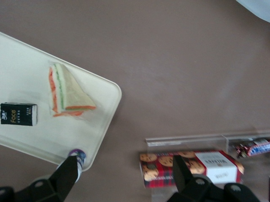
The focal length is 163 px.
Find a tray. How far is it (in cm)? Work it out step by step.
Pixel: (29, 134)
Edges: (22, 152), (63, 60)
Span in pixels = √((63 − 22)² + (152 − 60)²) = 101 px
Physical span ≈ 27.1 cm
Depth = focal length × physical span / span in pixels = 163 × 27.1 / 101 = 43.7 cm
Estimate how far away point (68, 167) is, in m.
0.122
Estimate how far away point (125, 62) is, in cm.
43.8
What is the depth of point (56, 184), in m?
0.105
